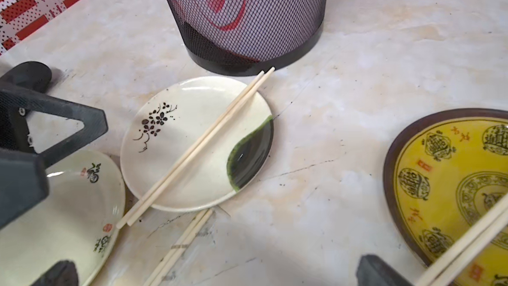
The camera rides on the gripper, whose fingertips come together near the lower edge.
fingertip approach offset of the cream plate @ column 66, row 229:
5.1 in
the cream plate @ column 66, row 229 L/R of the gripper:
left
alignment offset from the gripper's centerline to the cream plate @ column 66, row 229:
left 5.4 in and down 4.5 in
